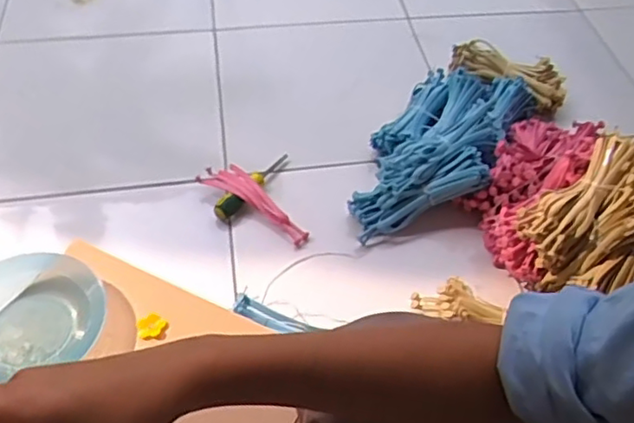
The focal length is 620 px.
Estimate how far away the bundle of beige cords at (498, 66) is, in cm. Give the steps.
Edge pixels: (452, 46), (564, 100)
Actual span ~ 22.6 cm
Span in the image = sqrt((564 - 452)**2 + (100 - 46)**2) = 124 px
Distance = focal length * actual span / span in the image = 620 * 22.6 / 124 = 113.0 cm
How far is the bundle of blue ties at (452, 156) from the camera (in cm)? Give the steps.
Edge pixels: (508, 77), (360, 242)
Actual span ~ 35.7 cm
Span in the image = sqrt((508 - 360)**2 + (242 - 77)**2) = 222 px
Distance = focal length * actual span / span in the image = 620 * 35.7 / 222 = 99.7 cm
